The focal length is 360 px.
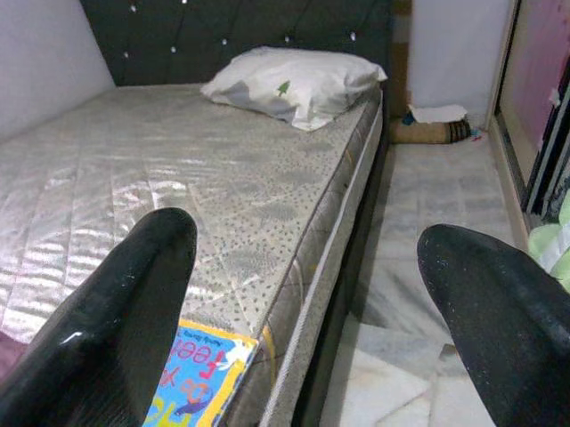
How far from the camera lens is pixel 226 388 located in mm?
438

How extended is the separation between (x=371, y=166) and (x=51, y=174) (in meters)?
0.977

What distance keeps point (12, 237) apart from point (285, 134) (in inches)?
28.11

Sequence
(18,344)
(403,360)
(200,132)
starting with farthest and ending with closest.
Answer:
(200,132), (403,360), (18,344)

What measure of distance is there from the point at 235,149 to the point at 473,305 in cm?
97.6

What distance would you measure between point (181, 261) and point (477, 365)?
0.073 metres

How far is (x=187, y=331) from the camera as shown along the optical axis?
51.8 cm

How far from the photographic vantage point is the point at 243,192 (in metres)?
0.821

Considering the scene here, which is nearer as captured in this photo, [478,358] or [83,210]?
[478,358]

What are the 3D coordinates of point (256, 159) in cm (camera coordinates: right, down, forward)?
(-7.9, -14.1, 94.5)

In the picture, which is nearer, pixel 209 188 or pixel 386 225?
pixel 209 188

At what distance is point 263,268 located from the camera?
2.029 ft

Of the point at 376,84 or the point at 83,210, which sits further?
the point at 376,84

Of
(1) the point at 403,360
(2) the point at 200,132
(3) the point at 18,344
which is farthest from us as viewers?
(2) the point at 200,132

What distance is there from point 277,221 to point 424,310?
0.511m

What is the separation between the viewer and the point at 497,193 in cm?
129.5

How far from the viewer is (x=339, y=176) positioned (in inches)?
33.38

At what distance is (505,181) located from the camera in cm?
129.9

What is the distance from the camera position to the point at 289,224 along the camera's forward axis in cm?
70.4

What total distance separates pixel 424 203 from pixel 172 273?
1.337 m

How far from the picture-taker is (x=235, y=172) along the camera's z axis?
0.906 meters

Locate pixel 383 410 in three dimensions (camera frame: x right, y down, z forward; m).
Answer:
(0.206, 0.424, 0.775)

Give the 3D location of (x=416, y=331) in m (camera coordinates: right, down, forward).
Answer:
(0.325, 0.297, 0.910)
